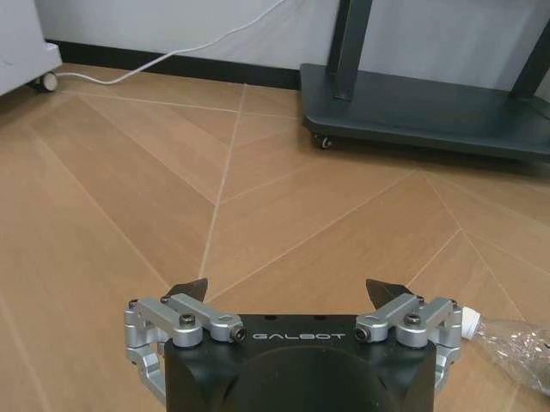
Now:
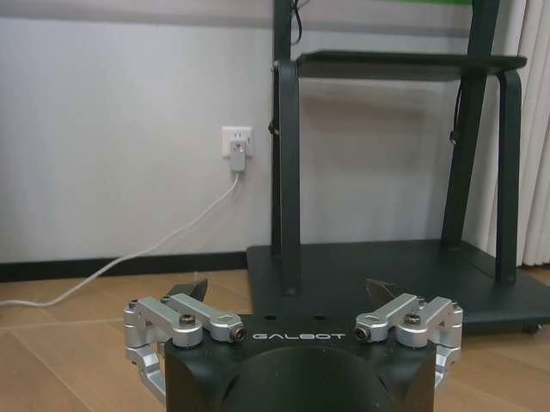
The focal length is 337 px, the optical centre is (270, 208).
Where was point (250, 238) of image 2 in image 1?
[306, 54]
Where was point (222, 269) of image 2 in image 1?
[272, 85]
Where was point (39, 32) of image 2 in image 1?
out of view
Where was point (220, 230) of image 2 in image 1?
[277, 40]
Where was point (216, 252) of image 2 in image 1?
[270, 66]
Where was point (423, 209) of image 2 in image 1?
[505, 53]
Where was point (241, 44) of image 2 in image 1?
out of view
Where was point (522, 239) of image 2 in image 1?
out of view
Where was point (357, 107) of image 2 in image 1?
out of view
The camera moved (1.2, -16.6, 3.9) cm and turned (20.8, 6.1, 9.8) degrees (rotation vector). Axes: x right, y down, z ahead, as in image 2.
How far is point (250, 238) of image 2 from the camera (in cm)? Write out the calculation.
Match in image 1: (306, 54)
Lens distortion: small
With the camera's turn undone = (306, 54) rotated by (-20.8, -6.1, -9.8) degrees = (254, 185)
Disparity in y = 185 - 238 = -53 px
Pixels from centre = 185 - 208 = -23 px
Depth = (focal length * move down - pixels from centre * move ahead) / disparity = (337 * (-16.6) - (-23) * 3.9) / (-53) = (-5594.2 - (-89.7)) / (-53) = -5504.5 / (-53) = 103.9 cm
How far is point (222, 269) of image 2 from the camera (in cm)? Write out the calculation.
Match in image 1: (272, 85)
Lens distortion: small
With the camera's turn undone = (272, 85) rotated by (-20.8, -6.1, -9.8) degrees = (227, 216)
Disparity in y = 216 - 269 = -53 px
Pixels from centre = 216 - 208 = 8 px
Depth = (focal length * move down - pixels from centre * move ahead) / disparity = (337 * (-16.6) - 8 * 3.9) / (-53) = (-5594.2 - 31.2) / (-53) = -5625.4 / (-53) = 106.1 cm
